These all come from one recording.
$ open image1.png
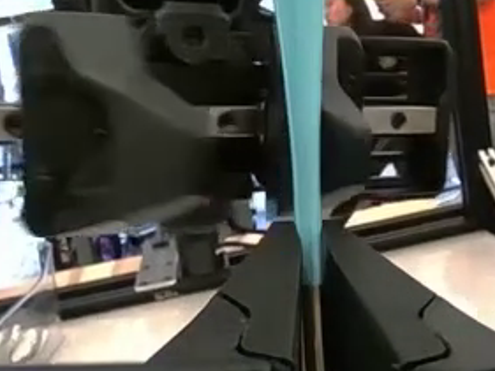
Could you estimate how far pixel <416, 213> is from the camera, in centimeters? 77.2
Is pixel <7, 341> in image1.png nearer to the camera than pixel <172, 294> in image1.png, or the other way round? pixel <7, 341> in image1.png
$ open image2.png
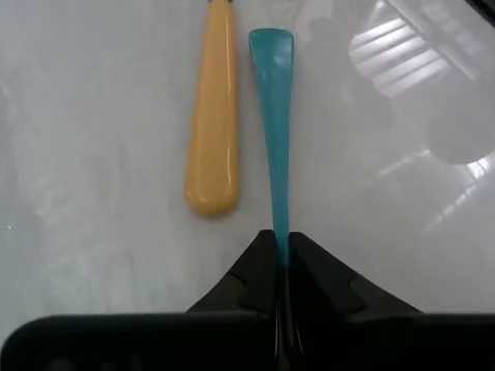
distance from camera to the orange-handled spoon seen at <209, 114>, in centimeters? 11.8
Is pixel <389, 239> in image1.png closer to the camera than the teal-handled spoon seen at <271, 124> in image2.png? no
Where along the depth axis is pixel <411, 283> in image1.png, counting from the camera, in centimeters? 7.8
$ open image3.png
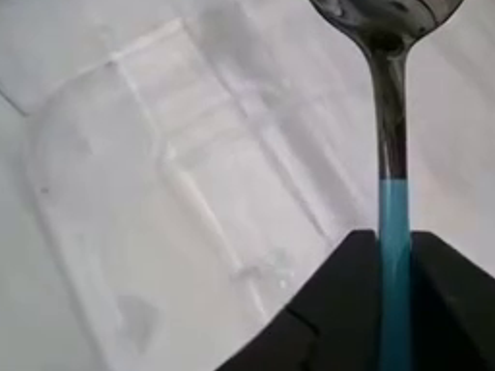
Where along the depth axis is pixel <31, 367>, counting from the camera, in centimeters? 19.3
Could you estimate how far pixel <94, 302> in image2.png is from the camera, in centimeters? 10.1
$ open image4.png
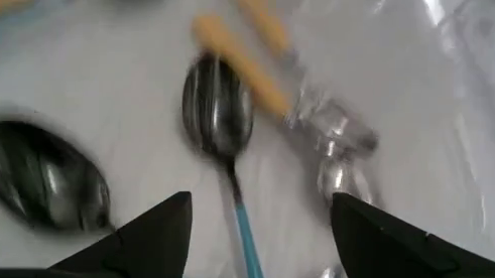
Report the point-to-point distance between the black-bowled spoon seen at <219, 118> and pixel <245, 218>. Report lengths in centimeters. 5.5
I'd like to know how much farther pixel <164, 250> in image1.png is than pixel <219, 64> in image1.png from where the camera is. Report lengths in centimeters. 62.6
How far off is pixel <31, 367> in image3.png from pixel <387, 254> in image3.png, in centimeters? 13.5
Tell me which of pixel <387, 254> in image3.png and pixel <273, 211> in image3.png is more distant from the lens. pixel <273, 211> in image3.png
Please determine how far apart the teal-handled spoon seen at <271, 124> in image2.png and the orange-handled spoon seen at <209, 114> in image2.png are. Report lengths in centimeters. 2.4
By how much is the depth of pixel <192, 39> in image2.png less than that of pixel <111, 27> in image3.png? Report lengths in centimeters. 10.7
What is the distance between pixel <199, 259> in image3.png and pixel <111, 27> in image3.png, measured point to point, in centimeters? 11.0
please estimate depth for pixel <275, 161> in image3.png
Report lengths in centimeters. 21.0
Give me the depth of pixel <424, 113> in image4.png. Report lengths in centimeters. 27.1
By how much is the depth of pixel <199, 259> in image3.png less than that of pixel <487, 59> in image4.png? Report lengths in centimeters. 14.3
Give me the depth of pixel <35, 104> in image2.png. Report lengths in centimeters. 12.9
